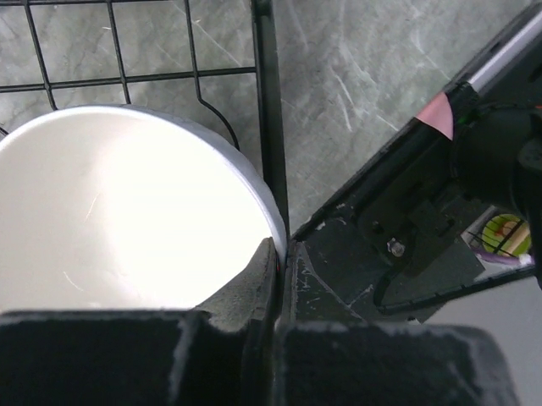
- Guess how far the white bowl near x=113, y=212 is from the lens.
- about 0.161 m
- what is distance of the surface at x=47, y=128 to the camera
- about 0.125 m
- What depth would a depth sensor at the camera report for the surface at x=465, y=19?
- about 0.218 m
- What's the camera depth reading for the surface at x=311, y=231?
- about 0.249 m
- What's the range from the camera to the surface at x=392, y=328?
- about 0.032 m
